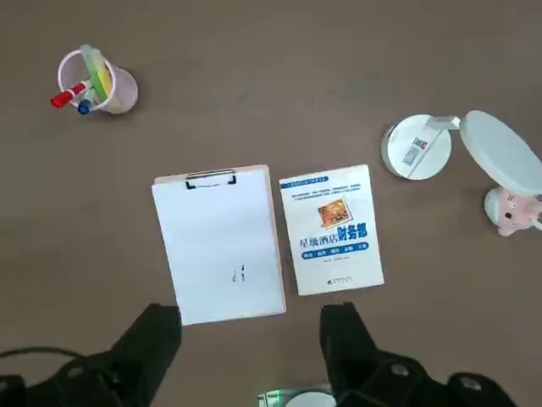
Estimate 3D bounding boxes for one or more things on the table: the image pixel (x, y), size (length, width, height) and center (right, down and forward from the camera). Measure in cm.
- white book: [330, 215], [24.3, 17.0, 1.5], [12.1, 5.7, 64.4] cm

